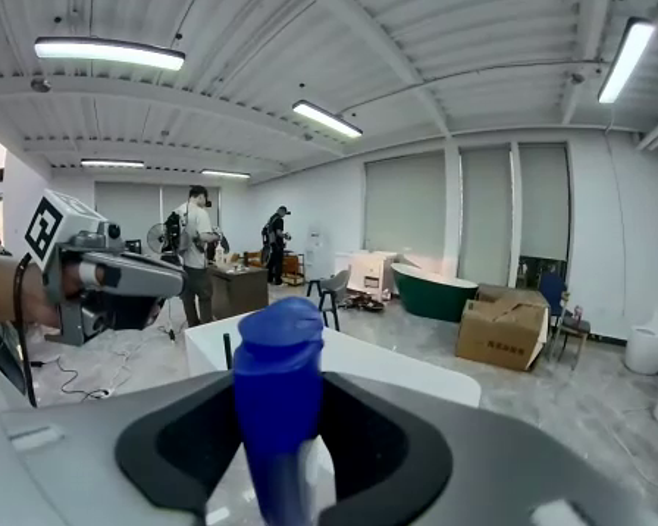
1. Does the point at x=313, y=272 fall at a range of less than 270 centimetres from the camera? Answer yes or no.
No
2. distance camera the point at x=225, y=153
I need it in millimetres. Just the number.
4450
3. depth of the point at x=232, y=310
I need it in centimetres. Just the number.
227.1
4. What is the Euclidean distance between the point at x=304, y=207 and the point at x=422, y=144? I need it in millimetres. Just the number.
3038
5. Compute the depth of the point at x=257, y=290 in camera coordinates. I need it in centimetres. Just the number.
246.2
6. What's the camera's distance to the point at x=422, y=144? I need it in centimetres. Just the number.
363.4
